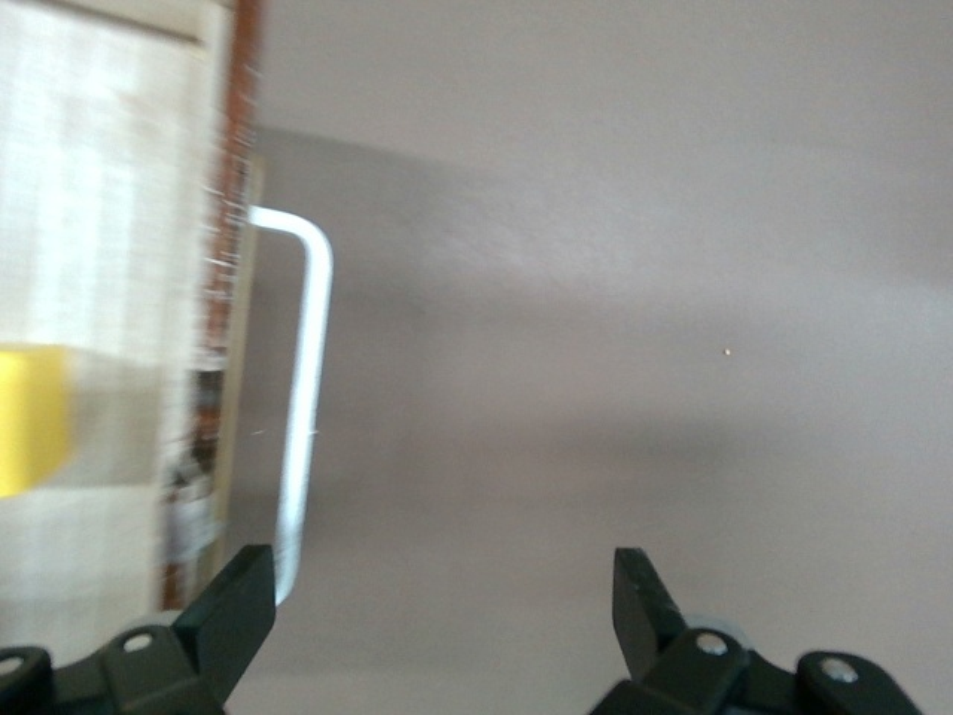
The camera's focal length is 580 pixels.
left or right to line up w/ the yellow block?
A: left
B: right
A: left
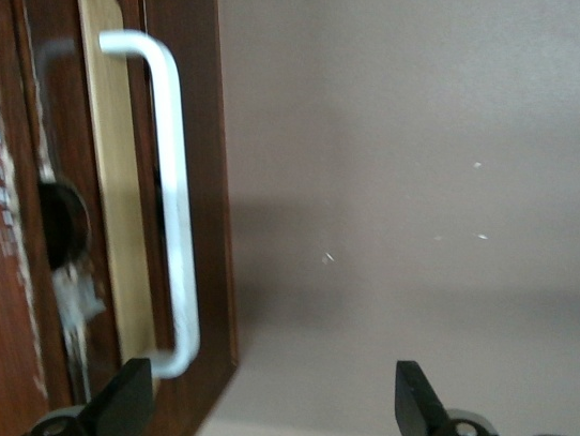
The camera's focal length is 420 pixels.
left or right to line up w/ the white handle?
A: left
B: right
A: left
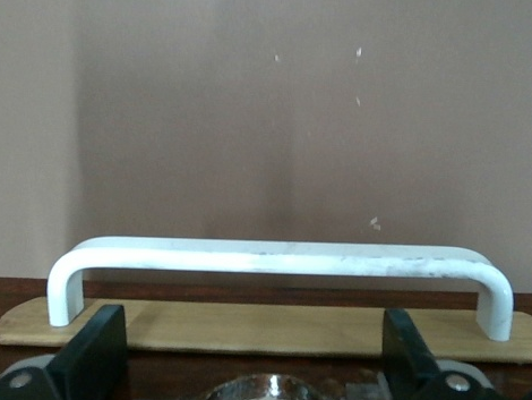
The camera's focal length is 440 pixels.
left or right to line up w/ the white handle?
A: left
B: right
A: left
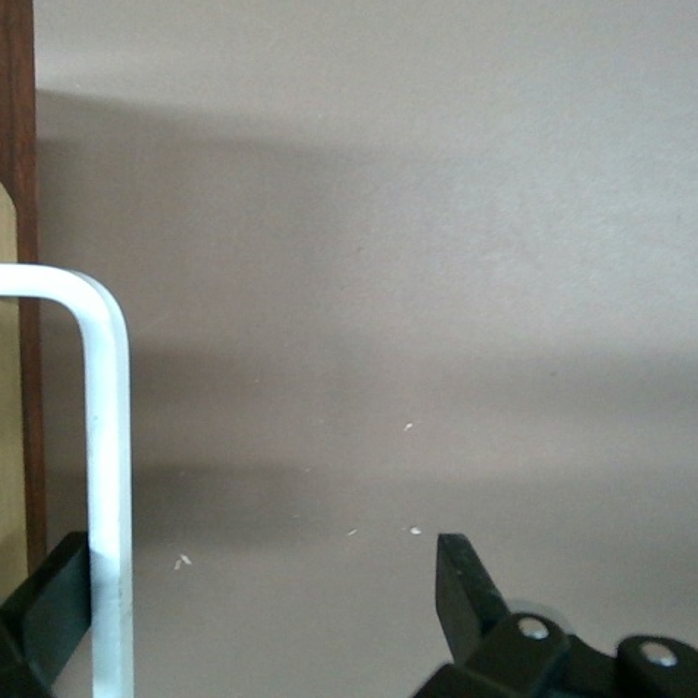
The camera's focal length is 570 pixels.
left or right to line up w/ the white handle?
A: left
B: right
A: left
